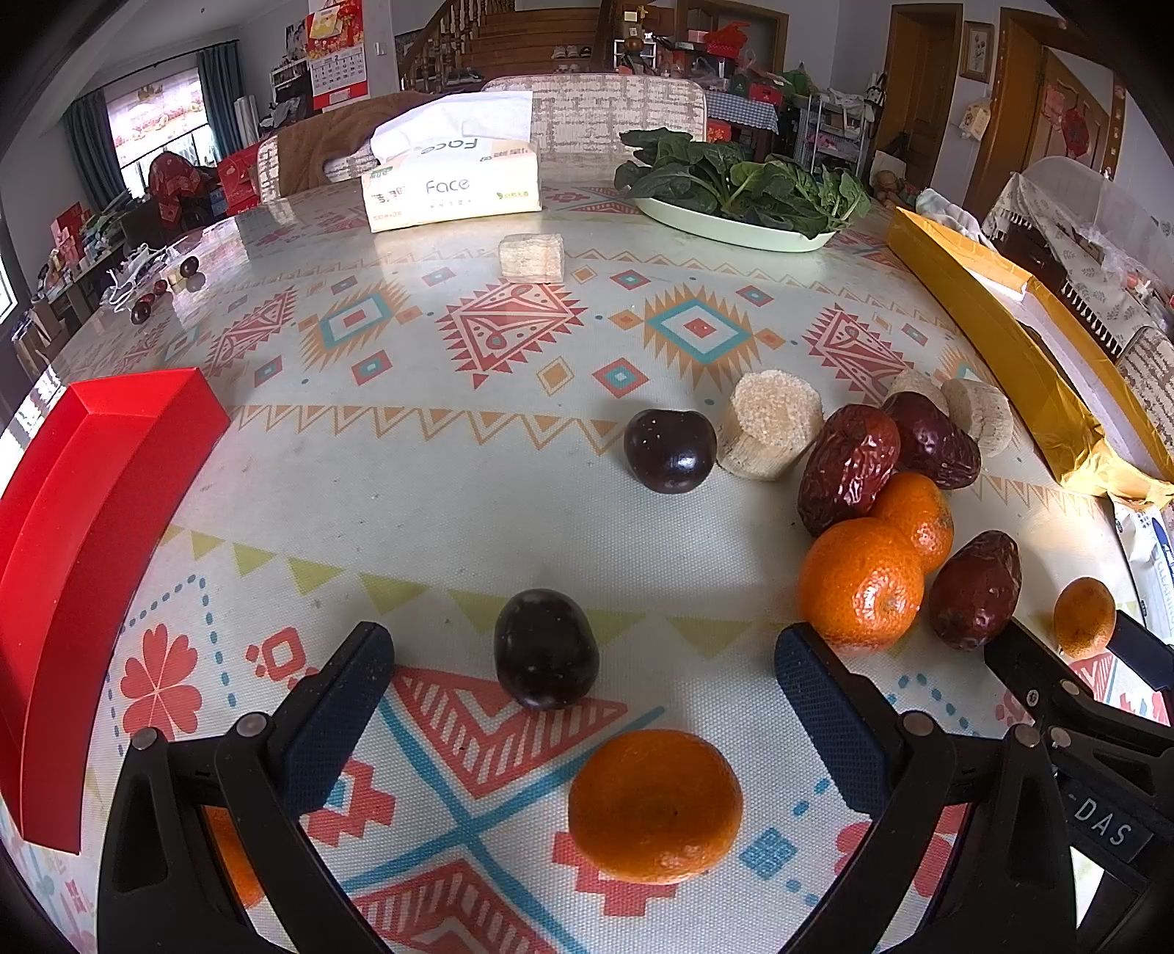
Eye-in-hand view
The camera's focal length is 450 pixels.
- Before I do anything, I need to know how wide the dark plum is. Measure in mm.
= 23
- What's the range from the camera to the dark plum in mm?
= 92
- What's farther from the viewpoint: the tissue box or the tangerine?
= tissue box
